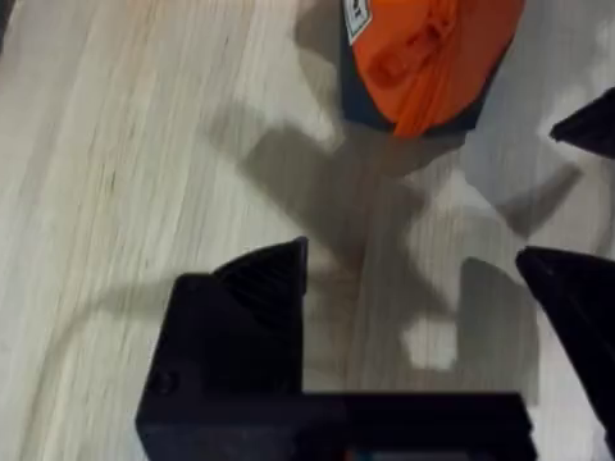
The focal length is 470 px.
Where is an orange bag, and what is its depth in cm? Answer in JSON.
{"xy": [423, 45], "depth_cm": 19.8}
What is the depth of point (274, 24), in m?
0.283
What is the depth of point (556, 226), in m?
0.269
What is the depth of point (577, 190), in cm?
27.4
